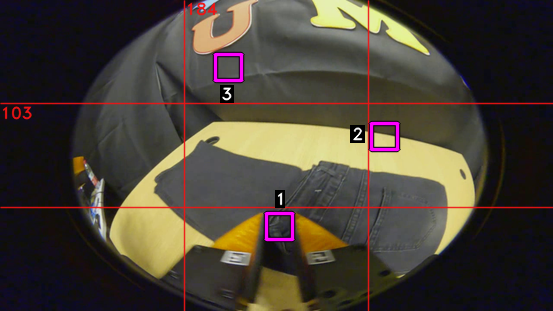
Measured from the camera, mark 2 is 29.2 cm away.
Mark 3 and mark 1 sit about 49.8 cm from each other.
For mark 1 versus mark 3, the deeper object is mark 3.
